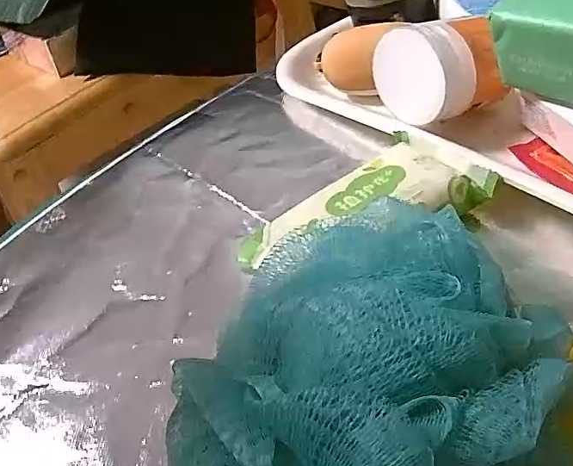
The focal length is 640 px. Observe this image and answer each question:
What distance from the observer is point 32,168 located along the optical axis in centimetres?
59.3

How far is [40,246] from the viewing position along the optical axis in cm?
37.5

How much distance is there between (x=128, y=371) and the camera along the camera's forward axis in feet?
0.928

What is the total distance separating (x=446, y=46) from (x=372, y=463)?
0.783ft

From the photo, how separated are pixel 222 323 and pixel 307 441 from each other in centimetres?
16.1

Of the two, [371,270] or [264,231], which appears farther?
[264,231]

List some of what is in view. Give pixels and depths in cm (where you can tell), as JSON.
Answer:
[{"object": "silver foil-covered table", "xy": [24, 288], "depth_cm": 34.8}, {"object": "teal mesh bath pouf", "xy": [369, 375]}]

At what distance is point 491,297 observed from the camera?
15.2 centimetres

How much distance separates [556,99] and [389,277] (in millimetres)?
198

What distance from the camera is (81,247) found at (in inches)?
14.28

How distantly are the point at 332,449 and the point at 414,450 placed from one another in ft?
0.057

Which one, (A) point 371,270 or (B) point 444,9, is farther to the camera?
(B) point 444,9

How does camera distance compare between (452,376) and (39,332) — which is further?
(39,332)

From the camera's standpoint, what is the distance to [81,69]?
61.8 centimetres

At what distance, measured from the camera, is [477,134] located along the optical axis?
33.6 centimetres

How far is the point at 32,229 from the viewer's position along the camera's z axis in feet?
1.284

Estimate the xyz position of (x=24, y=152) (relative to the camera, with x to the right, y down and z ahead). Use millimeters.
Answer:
(-247, -82, 575)

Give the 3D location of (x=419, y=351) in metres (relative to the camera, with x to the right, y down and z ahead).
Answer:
(0.029, 0.026, 0.137)
